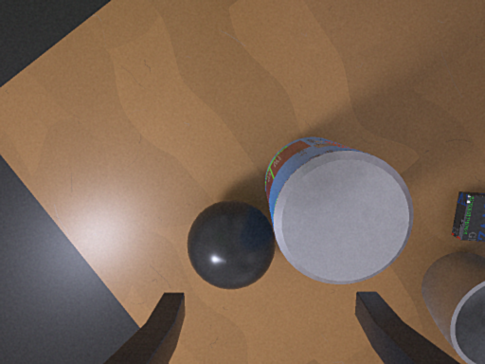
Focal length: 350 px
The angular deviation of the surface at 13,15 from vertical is 90°.
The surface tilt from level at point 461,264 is 83°.
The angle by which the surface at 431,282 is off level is 80°.
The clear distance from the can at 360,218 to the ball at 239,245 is 0.2 inches.
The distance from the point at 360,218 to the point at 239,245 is 3.4 inches.
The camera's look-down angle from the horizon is 79°.
